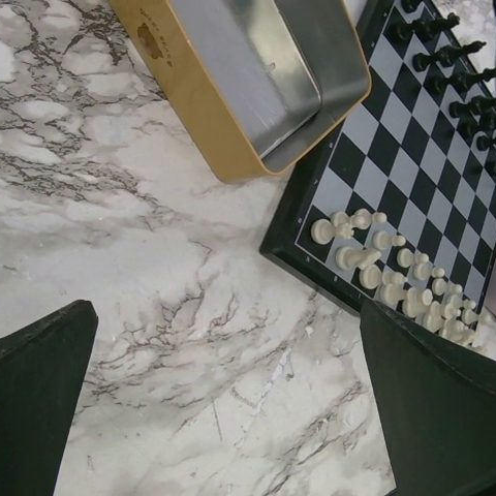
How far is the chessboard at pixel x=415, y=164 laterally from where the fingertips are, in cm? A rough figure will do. 15 cm right
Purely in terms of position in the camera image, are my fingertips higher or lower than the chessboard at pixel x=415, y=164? lower
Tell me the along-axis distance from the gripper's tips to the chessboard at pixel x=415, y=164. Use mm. 226 mm
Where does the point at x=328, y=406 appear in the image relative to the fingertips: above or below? below
